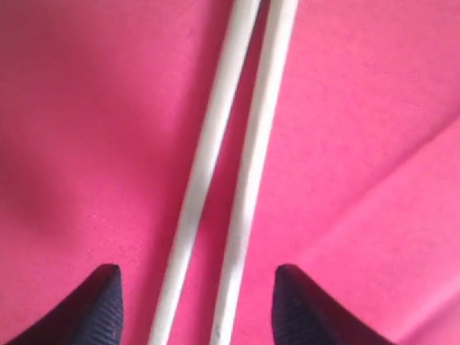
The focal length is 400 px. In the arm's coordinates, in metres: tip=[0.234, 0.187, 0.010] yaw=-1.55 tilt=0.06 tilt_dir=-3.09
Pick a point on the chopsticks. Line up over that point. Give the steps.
Chopsticks: at (251, 163)
Spot straight below the gripper: (199, 260)
Gap right in the image ≈ 0.015 m
Gap up in the image ≈ 0.035 m
Image right, in the arm's axes = (cos(yaw), sin(yaw)) = (cos(-1.55), sin(-1.55)) = (0.021, -1.000)
Image up, in the arm's axes = (-sin(yaw), cos(yaw)) = (1.000, 0.021)
Move = gap right · image right + gap up · image up = 0.015 · (0.021, -1.000) + 0.035 · (1.000, 0.021) = (0.035, -0.014) m
Goal = tip + move = (0.234, 0.187) + (0.035, -0.014) = (0.269, 0.173) m
Distance to move = √(0.035² + (-0.014)²) = 0.038 m
Lined up already (within 0.02 m)? 0.038 ≥ 0.02, so no
